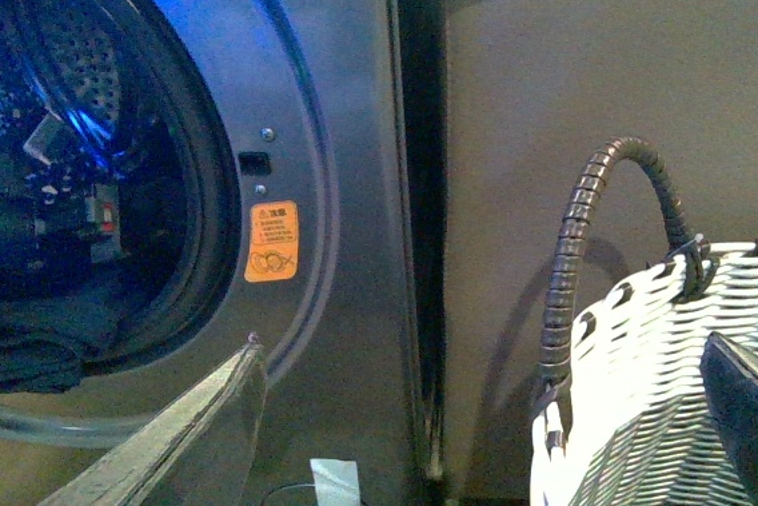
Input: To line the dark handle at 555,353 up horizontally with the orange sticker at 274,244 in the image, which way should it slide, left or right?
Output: left
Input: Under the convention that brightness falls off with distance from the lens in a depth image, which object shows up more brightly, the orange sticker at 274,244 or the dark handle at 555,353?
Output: the dark handle
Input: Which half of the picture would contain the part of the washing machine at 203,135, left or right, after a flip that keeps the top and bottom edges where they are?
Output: right
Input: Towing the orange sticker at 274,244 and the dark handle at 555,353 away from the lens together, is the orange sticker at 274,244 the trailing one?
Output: no
